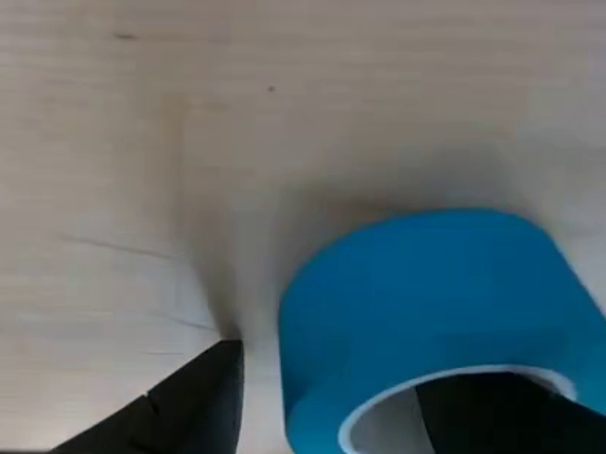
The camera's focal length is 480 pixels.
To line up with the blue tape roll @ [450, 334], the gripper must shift right.
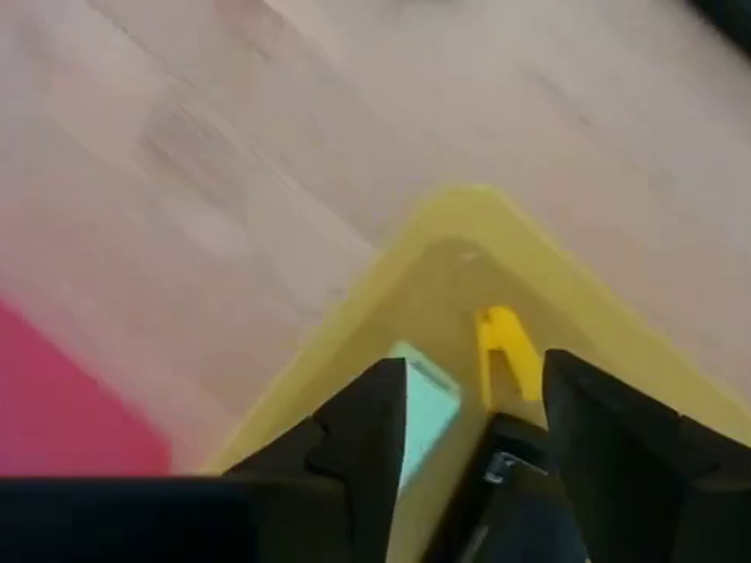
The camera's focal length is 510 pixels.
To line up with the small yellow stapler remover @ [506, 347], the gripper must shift right.
